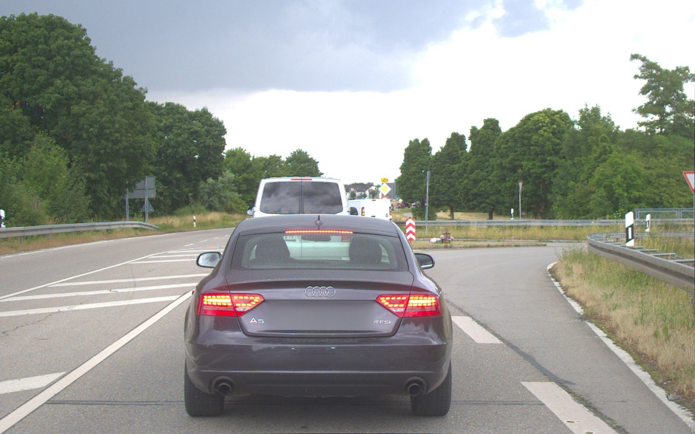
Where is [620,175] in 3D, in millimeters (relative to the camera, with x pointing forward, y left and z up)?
(67037, -14887, 2013)

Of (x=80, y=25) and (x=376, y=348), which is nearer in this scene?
(x=376, y=348)

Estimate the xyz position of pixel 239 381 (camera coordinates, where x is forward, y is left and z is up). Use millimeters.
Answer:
(7606, 645, -1028)

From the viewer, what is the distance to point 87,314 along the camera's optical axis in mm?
16384

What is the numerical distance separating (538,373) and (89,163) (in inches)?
2263

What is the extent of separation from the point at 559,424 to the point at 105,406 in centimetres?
327

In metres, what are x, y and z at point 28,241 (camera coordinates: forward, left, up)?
(39.96, 10.21, -0.92)

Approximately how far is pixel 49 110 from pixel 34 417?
208ft

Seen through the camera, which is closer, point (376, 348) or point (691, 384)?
point (376, 348)

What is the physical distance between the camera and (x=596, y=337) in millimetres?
13848

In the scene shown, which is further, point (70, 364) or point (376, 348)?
point (70, 364)

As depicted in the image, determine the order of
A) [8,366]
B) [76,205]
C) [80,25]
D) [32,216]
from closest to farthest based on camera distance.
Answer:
[8,366] → [32,216] → [76,205] → [80,25]

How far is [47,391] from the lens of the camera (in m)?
9.89

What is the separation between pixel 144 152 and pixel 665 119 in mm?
30041

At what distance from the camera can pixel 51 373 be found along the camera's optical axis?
10.9m

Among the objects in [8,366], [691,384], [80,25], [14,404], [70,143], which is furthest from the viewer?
[80,25]

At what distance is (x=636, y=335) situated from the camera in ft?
43.4

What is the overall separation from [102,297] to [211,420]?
11.6 metres

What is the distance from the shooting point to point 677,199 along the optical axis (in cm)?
6637

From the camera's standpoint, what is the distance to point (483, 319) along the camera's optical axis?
15.9 m

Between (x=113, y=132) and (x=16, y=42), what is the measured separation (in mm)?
8998

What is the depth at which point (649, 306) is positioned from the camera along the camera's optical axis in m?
15.8

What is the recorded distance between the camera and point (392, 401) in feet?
25.0
